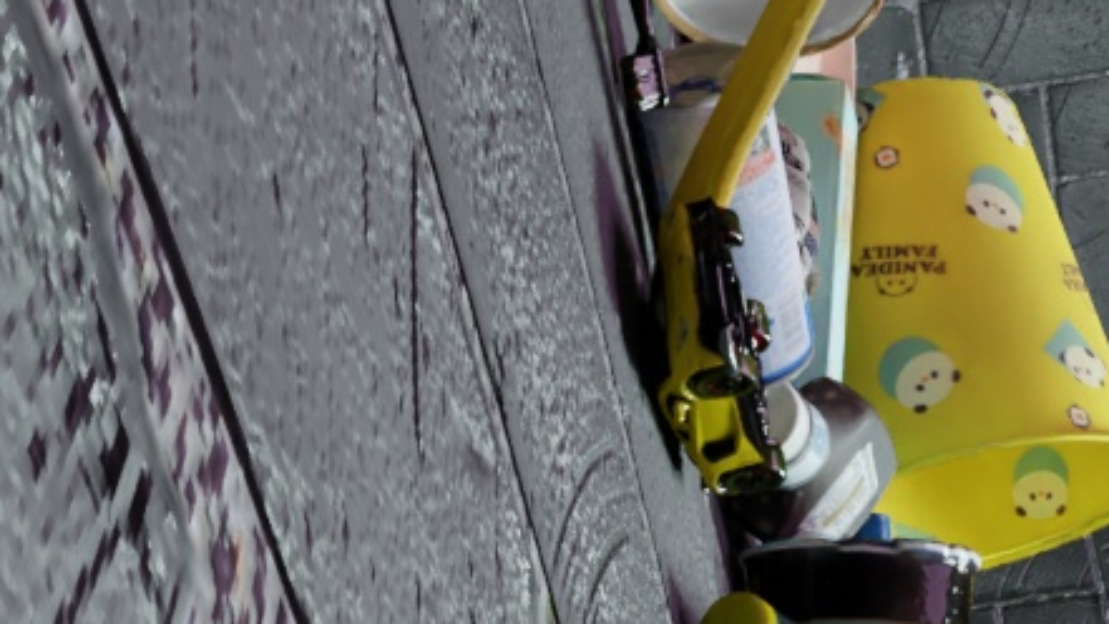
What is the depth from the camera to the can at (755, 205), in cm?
91.0
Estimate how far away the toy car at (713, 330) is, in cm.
82.2
